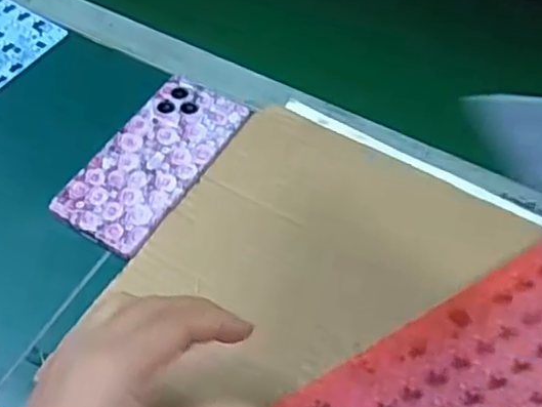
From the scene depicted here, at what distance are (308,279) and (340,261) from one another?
2.7 cm

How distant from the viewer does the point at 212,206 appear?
492mm

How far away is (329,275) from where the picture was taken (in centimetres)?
51.3

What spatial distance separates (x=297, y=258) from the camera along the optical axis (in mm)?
510

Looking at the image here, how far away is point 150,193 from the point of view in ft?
1.571

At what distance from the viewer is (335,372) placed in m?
0.401

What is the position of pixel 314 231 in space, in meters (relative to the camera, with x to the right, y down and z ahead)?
(0.030, 0.021, 0.513)

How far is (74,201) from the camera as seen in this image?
1.535ft

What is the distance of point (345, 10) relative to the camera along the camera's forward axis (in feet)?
3.154

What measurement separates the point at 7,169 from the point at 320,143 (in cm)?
24.9

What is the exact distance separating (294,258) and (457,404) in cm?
15.9

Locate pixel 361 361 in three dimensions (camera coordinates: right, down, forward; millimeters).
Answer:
(51, 94, 408)

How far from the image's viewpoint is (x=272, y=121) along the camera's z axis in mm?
529

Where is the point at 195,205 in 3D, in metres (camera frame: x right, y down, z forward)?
(-0.057, 0.002, 0.487)

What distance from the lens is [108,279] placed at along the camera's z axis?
1.459ft

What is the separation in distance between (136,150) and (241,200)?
0.290 feet
